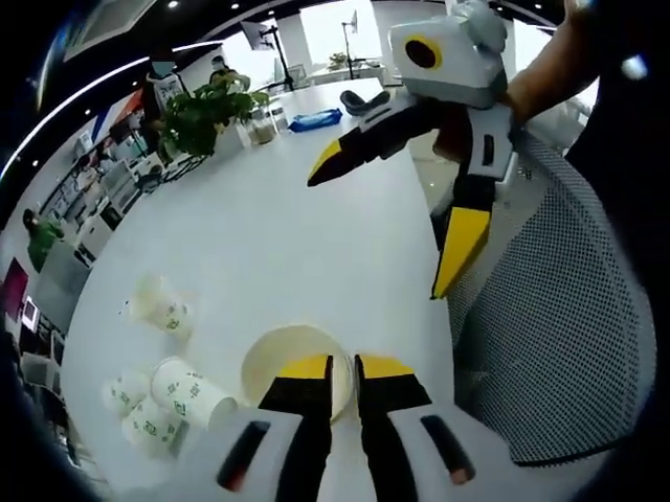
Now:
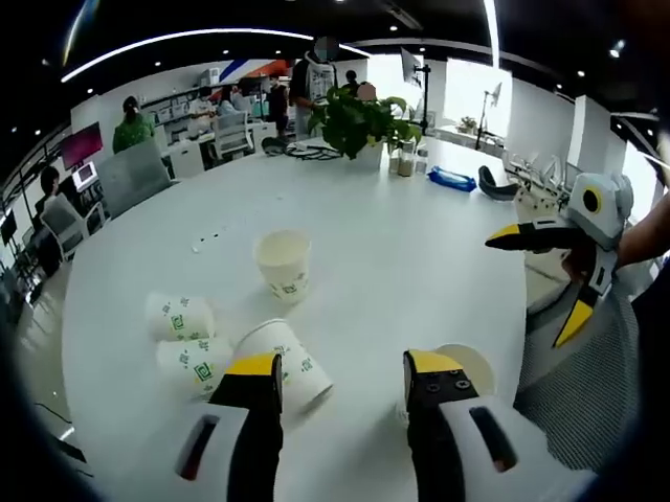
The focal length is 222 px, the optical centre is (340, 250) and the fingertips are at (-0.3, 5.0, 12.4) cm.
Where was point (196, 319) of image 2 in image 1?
[135, 388]
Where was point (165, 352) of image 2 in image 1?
[126, 426]
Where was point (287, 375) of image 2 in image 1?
[185, 405]
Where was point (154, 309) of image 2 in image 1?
[107, 396]
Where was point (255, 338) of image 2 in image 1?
[155, 385]
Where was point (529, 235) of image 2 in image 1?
[360, 144]
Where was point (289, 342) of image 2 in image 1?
[178, 376]
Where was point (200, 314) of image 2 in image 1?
[136, 382]
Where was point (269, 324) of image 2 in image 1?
[158, 368]
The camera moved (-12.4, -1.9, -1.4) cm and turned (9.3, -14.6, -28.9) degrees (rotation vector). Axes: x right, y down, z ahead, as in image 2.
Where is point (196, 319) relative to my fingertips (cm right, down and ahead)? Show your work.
Match in image 1: (135, 388)
Lens distortion: too large to triangulate
Depth by eye ≈ 21.2 cm
Right of the camera ≈ -17.1 cm
Down from the camera ≈ 8.2 cm
From the fingertips = (right, down, depth) - fingertips = (-17.1, 8.2, 21.2) - (-0.3, 5.0, 12.4) = (-16.8, 3.2, 8.8) cm
Would closing now pinch that exact spot? no
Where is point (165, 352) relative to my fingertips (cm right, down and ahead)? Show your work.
Match in image 1: (126, 426)
Lens distortion: too large to triangulate
Depth by eye ≈ 15.0 cm
Right of the camera ≈ -17.3 cm
Down from the camera ≈ 10.2 cm
From the fingertips = (right, down, depth) - fingertips = (-17.3, 10.2, 15.0) - (-0.3, 5.0, 12.4) = (-17.0, 5.2, 2.6) cm
Would closing now pinch that exact spot? no
